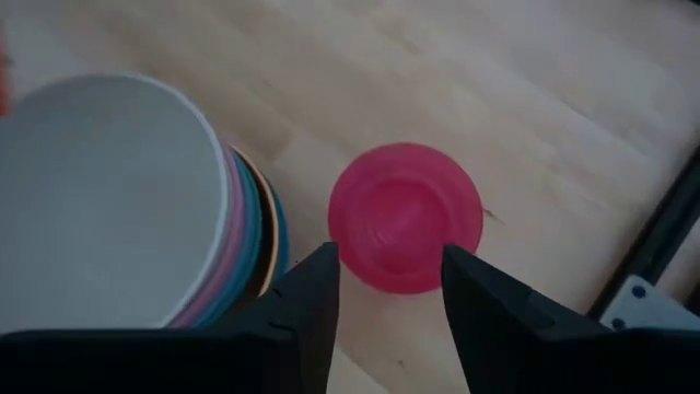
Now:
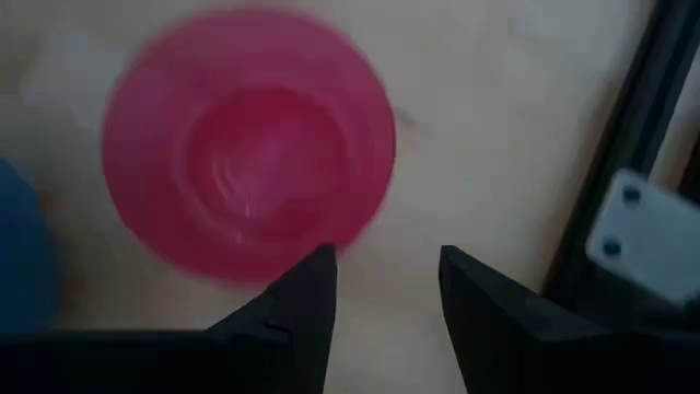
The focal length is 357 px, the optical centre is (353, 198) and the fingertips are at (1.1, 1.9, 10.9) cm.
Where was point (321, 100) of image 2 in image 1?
[439, 194]
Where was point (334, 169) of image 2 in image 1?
[440, 235]
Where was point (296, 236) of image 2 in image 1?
[408, 271]
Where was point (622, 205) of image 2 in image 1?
[631, 296]
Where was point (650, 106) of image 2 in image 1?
[663, 237]
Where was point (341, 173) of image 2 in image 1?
[444, 239]
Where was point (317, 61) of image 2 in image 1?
[442, 172]
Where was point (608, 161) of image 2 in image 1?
[627, 267]
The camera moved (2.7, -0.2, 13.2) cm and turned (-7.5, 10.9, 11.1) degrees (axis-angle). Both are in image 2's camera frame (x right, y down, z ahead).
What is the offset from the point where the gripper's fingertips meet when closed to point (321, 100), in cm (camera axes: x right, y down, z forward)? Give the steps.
Match in image 1: (439, 194)
Lens distortion: small
Without the rotation = (439, 194) rotated by (7.5, -10.9, -11.1) degrees = (364, 138)
Disparity in x = 364 − 321 = 43 px
Pixels from centre = 364 − 353 = 11 px
Depth = (focal length × move right − pixels from centre × move ahead) / disparity = (357 × 2.7 − 11 × 13.2) / 43 = (963.9 − 145.2) / 43 = 818.7 / 43 = 19.0 cm
Right of the camera = (x − centre x) × depth / focal length = (321 − 353) × 19.0 / 357 = -1.7 cm
Down from the camera = (y − centre y) × depth / focal length = (100 − 198) × 19.0 / 357 = -5.2 cm
From the fingertips = (right, down, depth) − fingertips = (-1.7, -5.2, 19.0) − (1.1, 1.9, 10.9) = (-2.8, -7.1, 8.1) cm
If I closed now, would that point be between the fingertips? no
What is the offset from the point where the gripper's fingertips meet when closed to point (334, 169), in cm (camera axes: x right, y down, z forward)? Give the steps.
Match in image 1: (440, 235)
Lens distortion: small
Without the rotation = (440, 235) rotated by (7.5, -10.9, -11.1) degrees = (371, 177)
Disparity in x = 371 − 334 = 37 px
Pixels from centre = 371 − 353 = 18 px
Depth = (focal length × move right − pixels from centre × move ahead) / disparity = (357 × 2.7 − 18 × 13.2) / 37 = (963.9 − 237.6) / 37 = 726.3 / 37 = 19.6 cm
Right of the camera = (x − centre x) × depth / focal length = (334 − 353) × 19.6 / 357 = -1.0 cm
Down from the camera = (y − centre y) × depth / focal length = (169 − 198) × 19.6 / 357 = -1.6 cm
From the fingertips = (right, down, depth) − fingertips = (-1.0, -1.6, 19.6) − (1.1, 1.9, 10.9) = (-2.1, -3.5, 8.7) cm
If I closed now, would that point be between the fingertips? no
